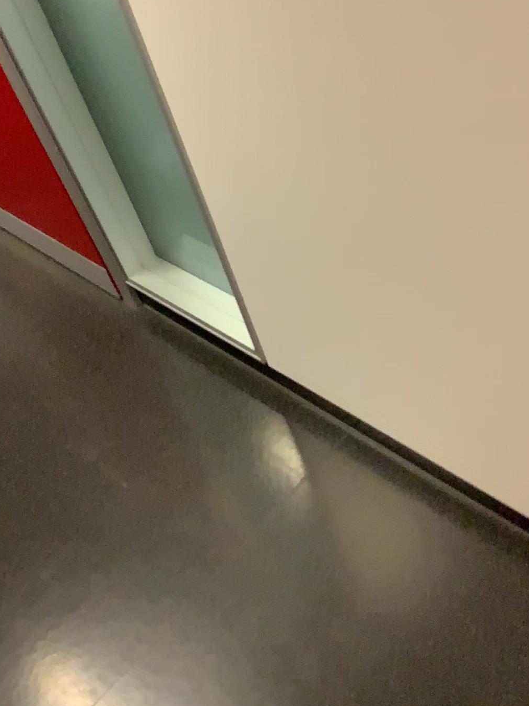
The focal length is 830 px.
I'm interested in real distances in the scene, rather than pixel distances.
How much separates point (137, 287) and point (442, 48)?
4.24 feet

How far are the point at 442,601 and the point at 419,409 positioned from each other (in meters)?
0.30

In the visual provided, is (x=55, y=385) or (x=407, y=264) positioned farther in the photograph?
(x=55, y=385)

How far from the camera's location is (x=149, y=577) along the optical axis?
1450mm

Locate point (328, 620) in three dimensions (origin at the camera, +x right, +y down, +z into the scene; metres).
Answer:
(0.10, 0.42, 1.31)

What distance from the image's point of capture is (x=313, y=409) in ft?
5.22

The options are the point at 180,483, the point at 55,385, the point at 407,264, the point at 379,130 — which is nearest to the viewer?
the point at 379,130

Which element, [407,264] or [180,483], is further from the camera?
[180,483]

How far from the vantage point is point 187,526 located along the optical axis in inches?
59.1

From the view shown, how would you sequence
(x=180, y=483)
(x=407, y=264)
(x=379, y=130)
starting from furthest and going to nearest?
(x=180, y=483), (x=407, y=264), (x=379, y=130)

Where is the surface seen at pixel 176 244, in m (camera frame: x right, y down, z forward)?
(-0.18, -0.23, 1.71)

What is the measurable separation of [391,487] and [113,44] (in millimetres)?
892

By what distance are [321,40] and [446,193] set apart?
210 mm

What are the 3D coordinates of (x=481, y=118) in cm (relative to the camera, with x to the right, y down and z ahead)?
(21, -22, 77)

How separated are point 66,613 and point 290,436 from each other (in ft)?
1.61

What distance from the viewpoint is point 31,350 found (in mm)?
1949

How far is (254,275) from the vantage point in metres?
1.37

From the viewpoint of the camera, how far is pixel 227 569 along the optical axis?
142 centimetres

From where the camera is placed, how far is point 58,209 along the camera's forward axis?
6.33 ft

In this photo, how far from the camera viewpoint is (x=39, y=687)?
1.37 meters

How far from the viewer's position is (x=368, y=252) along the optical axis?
1070mm

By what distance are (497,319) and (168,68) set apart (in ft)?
1.83
